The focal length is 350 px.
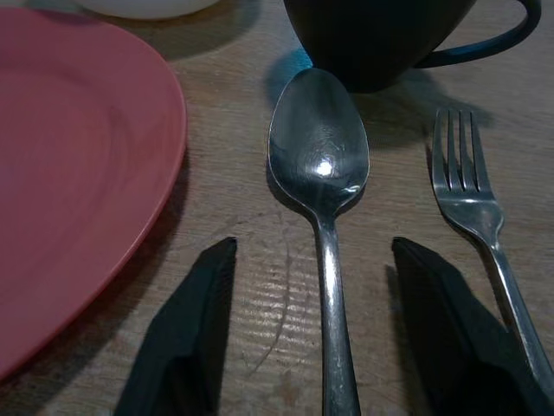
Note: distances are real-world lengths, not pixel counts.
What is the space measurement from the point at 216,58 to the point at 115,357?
148 mm

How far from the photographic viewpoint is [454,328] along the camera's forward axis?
72 millimetres

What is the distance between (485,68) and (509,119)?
1.54 inches

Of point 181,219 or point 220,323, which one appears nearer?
point 220,323

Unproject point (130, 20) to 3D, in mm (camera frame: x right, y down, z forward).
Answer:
(-85, -106, 205)

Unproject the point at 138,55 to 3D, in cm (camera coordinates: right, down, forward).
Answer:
(-5.9, -6.3, 15.0)

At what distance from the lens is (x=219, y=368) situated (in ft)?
0.265

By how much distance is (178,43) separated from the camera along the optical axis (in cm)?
19.4

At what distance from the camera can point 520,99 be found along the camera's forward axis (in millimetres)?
170

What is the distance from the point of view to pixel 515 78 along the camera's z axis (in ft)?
0.588

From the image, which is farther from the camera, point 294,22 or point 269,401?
point 294,22

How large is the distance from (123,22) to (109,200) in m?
0.140

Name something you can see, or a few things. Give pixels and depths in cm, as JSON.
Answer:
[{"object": "fork", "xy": [473, 195], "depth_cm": 13.1}, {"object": "spoon", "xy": [318, 165], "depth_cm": 12.9}]

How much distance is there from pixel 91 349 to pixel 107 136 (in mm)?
79

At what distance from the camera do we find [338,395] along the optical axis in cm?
8.9

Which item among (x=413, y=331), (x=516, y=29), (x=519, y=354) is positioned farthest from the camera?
(x=516, y=29)

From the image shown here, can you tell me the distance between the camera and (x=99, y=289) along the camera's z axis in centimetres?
8.8

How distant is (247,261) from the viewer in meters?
0.117
